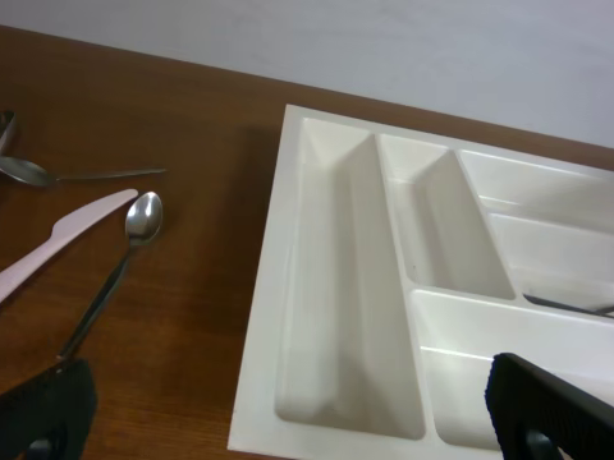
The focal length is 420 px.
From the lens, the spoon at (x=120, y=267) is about 28.5 cm away.
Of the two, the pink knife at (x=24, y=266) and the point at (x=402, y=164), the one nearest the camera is the pink knife at (x=24, y=266).
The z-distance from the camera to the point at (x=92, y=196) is 33.3 cm.
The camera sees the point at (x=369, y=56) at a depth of 57.3 cm.
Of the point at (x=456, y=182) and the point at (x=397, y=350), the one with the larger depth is the point at (x=456, y=182).
